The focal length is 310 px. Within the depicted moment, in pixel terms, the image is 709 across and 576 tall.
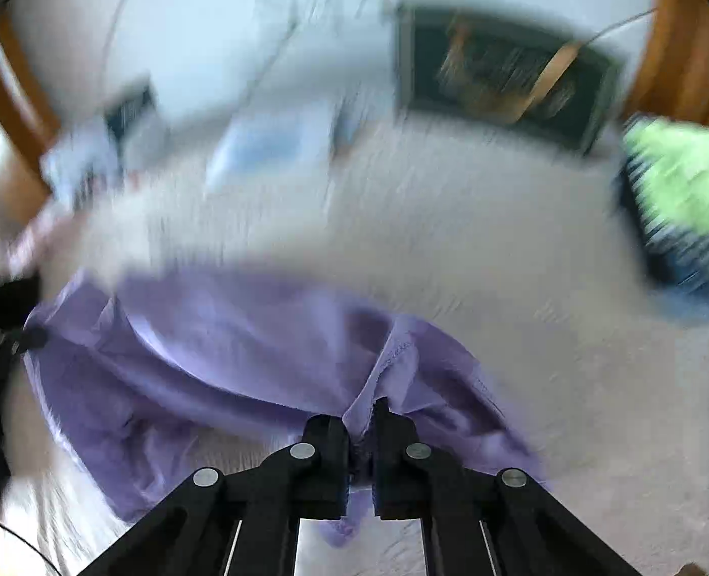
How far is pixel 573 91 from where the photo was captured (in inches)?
9.88

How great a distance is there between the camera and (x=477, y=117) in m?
0.346

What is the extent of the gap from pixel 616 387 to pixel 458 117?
1.201 feet

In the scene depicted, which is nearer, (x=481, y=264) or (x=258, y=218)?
(x=481, y=264)

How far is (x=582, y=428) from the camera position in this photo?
179 mm

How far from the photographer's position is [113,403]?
0.528 feet

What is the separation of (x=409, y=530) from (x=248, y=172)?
1.310 ft

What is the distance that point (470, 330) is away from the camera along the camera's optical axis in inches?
9.18

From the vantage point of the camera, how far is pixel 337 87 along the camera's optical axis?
1.534 ft

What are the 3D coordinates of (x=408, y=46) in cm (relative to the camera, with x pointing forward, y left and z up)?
(29.0, -6.4, 29.5)

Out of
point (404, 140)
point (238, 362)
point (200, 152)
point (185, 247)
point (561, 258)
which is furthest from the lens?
point (200, 152)

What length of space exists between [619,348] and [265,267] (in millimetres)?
343

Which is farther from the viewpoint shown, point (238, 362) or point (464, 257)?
point (464, 257)

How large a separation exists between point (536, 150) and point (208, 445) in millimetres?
494

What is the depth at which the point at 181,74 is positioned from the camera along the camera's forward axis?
0.520 m

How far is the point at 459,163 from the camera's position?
33.3 cm

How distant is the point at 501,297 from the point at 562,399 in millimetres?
101

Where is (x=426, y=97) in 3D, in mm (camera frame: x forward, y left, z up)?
(347, -93, 253)

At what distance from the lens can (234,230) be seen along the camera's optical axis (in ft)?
1.022

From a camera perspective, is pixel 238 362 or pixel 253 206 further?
pixel 253 206

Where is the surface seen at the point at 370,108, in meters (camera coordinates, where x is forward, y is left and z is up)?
(0.412, -0.024, 0.270)

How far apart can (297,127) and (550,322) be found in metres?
0.383

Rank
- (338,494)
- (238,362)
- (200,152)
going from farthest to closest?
(200,152) > (238,362) > (338,494)
